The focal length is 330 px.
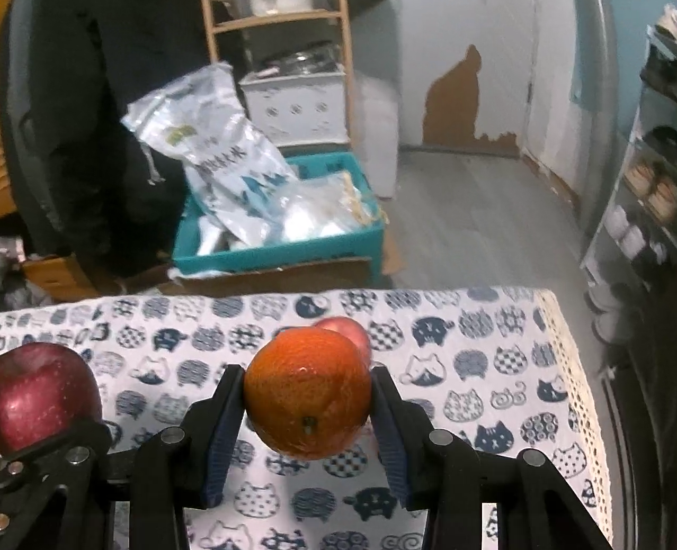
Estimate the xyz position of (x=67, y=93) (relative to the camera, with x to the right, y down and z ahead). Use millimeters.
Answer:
(-465, -339, 360)

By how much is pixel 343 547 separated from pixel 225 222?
50.7cm

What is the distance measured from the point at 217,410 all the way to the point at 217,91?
0.60m

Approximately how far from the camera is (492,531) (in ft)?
0.65

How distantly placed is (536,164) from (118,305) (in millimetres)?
1796

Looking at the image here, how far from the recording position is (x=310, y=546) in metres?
0.21

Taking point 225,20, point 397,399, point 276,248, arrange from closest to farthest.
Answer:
point 397,399 < point 276,248 < point 225,20

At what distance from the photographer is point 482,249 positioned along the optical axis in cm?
100.4

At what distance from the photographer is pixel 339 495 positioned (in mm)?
244

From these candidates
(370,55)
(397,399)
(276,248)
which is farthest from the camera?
(370,55)

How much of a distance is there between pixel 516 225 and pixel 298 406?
1.24m

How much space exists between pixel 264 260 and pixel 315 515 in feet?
1.22

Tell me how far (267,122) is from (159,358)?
536 millimetres

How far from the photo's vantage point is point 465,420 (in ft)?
0.94

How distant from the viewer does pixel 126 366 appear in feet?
1.03

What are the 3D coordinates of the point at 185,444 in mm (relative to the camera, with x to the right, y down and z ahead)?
(-37, 41, 66)

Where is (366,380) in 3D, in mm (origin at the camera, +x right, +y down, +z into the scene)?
(10, 34, 102)

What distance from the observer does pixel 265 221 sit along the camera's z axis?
553 mm

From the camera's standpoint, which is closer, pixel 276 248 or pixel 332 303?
pixel 332 303

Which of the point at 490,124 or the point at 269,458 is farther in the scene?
the point at 490,124

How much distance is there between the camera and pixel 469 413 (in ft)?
0.95

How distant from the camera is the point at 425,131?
146.5 centimetres

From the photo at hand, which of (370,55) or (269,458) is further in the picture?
(370,55)
